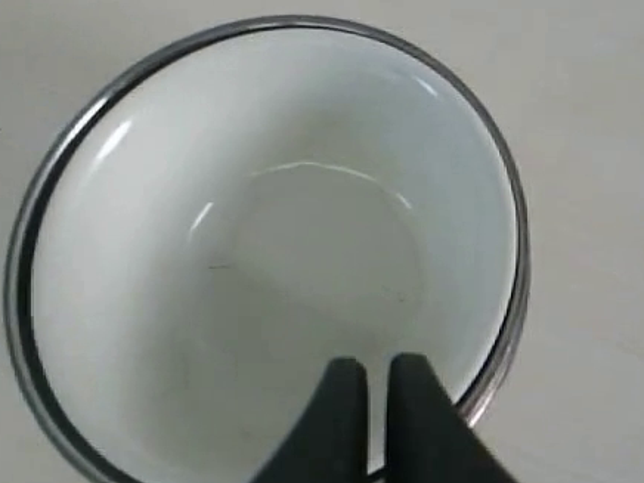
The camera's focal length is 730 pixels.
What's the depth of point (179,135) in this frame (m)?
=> 0.223 metres
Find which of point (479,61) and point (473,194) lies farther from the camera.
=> Point (479,61)
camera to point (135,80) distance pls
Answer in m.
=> 0.215 metres
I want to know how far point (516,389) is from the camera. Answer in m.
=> 0.244 metres
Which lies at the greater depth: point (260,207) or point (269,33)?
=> Point (260,207)
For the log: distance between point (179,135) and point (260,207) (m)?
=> 0.046 metres
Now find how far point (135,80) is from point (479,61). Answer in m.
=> 0.144 metres
